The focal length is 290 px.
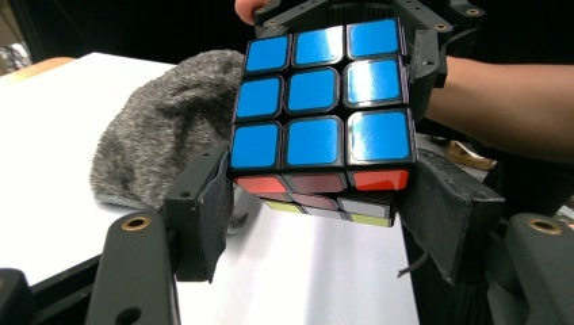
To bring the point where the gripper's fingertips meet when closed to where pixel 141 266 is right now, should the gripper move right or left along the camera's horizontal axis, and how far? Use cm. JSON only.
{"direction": "left", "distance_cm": 3.9}

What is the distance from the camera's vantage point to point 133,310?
0.050 metres

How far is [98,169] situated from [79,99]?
0.196 metres

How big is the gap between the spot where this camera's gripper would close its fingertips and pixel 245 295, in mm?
118

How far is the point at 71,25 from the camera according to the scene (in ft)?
4.248

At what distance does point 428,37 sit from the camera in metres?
0.125

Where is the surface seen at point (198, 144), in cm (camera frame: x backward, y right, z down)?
(-25.3, -7.6, -1.6)

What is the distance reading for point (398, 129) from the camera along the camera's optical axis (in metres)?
0.086

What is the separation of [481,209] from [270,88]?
0.077m

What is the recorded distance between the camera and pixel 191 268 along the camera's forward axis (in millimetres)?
79

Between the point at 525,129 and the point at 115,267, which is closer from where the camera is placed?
the point at 115,267

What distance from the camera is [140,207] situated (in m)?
0.237

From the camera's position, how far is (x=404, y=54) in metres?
0.097

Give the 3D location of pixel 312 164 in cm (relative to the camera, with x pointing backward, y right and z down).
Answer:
(-9.1, 0.8, 0.1)

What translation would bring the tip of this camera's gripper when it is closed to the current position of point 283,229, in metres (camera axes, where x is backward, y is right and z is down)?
(-0.125, -0.012, 0.047)

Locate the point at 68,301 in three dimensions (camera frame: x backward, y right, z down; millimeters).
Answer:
(-61, -45, 29)

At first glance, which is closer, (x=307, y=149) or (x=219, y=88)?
(x=307, y=149)

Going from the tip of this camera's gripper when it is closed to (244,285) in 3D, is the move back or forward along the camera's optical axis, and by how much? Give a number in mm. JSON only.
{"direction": "forward", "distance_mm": 84}

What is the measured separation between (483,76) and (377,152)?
264 millimetres

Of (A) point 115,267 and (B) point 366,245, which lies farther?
(B) point 366,245

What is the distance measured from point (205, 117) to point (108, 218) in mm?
113

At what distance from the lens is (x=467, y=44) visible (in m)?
0.143

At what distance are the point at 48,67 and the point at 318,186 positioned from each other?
60.0 centimetres

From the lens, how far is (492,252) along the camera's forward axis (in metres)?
0.068

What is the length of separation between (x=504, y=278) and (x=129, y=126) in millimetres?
257

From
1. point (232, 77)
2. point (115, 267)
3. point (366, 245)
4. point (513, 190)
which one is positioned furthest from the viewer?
point (513, 190)

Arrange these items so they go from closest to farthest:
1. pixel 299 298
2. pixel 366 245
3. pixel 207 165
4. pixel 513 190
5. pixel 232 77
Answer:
1. pixel 207 165
2. pixel 299 298
3. pixel 366 245
4. pixel 232 77
5. pixel 513 190
